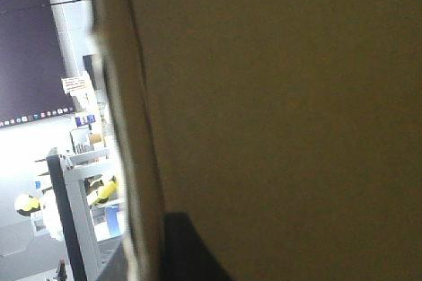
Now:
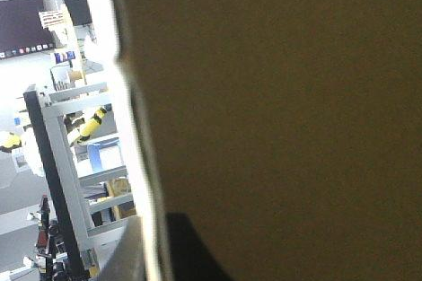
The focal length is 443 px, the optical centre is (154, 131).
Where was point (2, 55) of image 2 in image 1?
[24, 119]
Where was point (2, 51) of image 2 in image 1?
[24, 115]
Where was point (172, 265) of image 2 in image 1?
on the gripper
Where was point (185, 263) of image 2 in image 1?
on the gripper
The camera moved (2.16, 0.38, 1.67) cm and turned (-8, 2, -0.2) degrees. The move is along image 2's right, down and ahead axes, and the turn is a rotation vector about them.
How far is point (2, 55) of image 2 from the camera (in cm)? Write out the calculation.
Same point in image 1: (24, 119)
Lens distortion: small
With the camera's turn undone = (24, 119) rotated by (8, -2, 0.2) degrees = (5, 55)
Disparity in x = 5 - 2 = 3 px, too small to triangulate
Depth by eye ≈ 424.5 cm
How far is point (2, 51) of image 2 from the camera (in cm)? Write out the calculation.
Same point in image 1: (24, 115)
Lens distortion: small
With the camera's turn undone = (24, 115) rotated by (8, -2, 0.2) degrees = (5, 51)
Disparity in x = 5 - 2 = 3 px, too small to triangulate
Depth by eye ≈ 424.2 cm
